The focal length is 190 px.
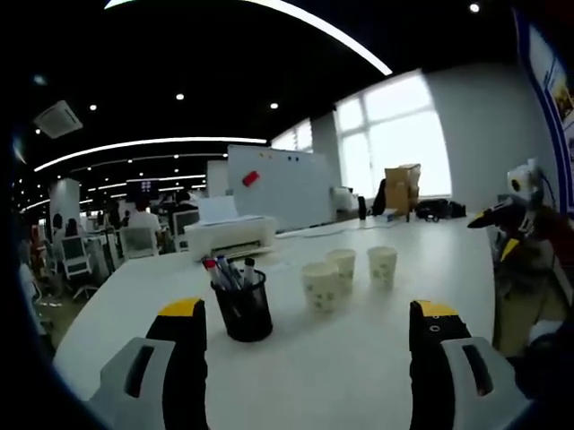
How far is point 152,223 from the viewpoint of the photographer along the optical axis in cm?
169.5

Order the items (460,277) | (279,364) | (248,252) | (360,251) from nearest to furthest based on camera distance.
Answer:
1. (279,364)
2. (460,277)
3. (360,251)
4. (248,252)

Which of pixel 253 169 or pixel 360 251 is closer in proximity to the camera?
pixel 360 251

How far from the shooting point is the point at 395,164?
2281 mm

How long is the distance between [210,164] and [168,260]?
17.538ft

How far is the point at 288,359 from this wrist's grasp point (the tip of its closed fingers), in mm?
165

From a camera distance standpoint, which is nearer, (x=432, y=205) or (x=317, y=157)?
(x=432, y=205)

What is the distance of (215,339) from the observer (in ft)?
0.77

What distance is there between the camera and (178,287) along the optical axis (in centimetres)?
43.9

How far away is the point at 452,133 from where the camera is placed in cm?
153.7

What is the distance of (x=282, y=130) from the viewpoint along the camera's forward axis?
4.25m

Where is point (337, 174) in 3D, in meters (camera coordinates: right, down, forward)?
(0.584, -0.710, 3.133)

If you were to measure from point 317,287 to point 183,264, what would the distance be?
2.114ft

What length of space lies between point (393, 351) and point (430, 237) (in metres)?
0.72

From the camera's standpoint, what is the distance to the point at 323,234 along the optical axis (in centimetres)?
111.7

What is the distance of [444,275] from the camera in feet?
1.17

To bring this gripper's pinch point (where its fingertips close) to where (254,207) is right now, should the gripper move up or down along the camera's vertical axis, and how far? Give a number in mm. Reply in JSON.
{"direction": "up", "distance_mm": 106}

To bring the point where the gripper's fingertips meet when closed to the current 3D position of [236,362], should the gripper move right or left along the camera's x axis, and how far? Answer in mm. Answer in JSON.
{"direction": "left", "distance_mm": 90}

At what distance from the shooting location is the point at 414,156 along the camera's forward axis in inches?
80.00

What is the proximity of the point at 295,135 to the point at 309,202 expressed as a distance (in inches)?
120.00

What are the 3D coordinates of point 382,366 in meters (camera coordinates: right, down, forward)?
(0.098, 0.187, 0.162)

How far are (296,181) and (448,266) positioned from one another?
1192 mm

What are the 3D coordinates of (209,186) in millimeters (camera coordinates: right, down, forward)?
(-2869, -888, 5210)

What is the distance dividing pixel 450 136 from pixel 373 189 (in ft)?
4.57

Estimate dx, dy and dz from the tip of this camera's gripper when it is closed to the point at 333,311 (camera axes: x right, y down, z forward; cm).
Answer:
(5.9, 12.9, 19.6)

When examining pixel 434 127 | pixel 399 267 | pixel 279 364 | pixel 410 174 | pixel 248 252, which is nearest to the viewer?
pixel 279 364

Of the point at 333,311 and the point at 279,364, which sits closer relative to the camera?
the point at 279,364
